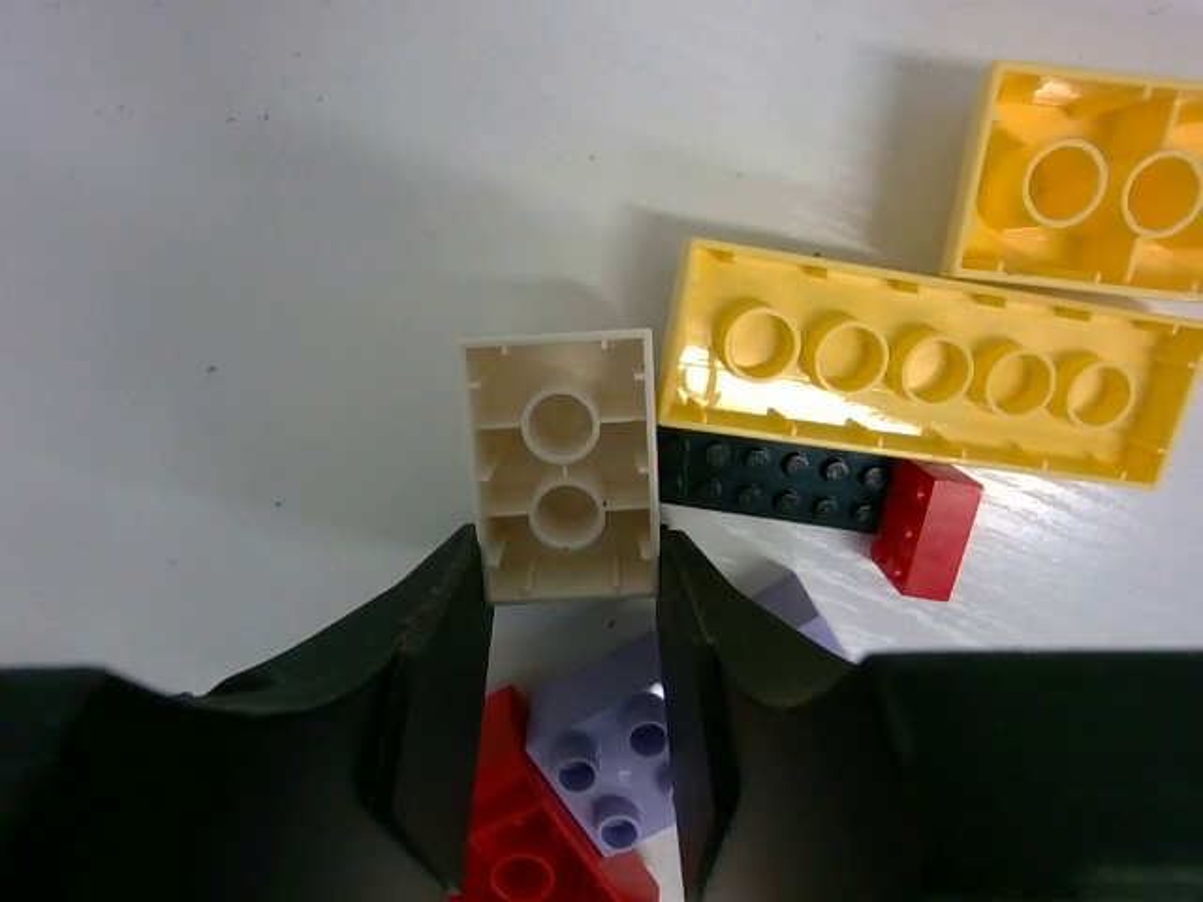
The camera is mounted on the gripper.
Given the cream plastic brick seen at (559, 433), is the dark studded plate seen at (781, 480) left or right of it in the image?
Right

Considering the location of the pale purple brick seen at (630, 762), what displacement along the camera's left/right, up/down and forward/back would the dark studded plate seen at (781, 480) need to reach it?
Left: 2.9cm, down: 5.4cm and back: 0.2cm

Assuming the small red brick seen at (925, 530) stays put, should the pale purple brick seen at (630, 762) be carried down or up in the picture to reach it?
Up

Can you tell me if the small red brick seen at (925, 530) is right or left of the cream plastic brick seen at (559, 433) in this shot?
Right

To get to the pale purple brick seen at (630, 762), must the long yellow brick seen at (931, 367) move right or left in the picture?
Left

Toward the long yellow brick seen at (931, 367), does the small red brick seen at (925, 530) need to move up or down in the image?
Up

